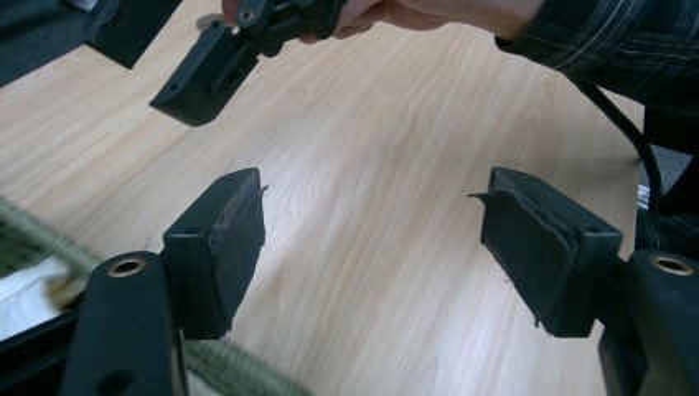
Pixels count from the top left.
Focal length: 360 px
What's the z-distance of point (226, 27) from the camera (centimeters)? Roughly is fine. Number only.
14
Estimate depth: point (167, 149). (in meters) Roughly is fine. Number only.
0.33
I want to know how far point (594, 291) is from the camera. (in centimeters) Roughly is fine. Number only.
7
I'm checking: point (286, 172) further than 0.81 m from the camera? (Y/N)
N
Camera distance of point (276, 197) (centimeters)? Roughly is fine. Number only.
31
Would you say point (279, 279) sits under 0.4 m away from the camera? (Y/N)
Y
